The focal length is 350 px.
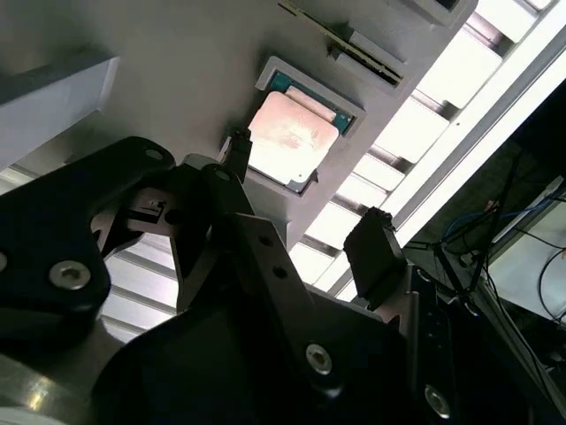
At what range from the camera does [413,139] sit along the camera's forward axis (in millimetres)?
209

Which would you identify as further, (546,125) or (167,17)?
(546,125)

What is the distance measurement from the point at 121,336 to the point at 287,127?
25.1cm

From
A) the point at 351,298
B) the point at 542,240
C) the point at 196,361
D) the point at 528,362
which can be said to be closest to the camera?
the point at 196,361

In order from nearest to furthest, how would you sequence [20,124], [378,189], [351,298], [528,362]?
[20,124], [378,189], [351,298], [528,362]

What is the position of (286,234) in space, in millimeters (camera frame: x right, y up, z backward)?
(3, -15, -228)

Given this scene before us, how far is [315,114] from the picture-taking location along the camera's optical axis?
180mm

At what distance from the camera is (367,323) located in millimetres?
87

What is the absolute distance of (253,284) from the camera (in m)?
0.077

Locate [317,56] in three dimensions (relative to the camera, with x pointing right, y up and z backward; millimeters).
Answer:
(19, 79, -178)

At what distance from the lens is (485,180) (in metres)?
1.154

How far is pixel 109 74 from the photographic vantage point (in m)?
0.180

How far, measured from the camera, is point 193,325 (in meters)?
0.067

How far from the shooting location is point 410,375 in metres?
0.071

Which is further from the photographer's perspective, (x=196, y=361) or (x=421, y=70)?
(x=421, y=70)

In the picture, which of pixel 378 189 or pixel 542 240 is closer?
pixel 378 189

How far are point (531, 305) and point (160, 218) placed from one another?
1568mm

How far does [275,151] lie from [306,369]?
14.4cm

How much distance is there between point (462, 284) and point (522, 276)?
38.5 cm

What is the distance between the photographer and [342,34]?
0.172 metres

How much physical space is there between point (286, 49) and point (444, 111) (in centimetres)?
9.8

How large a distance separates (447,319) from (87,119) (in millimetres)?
204

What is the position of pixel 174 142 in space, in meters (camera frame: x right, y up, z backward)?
(-0.062, 0.040, -0.205)
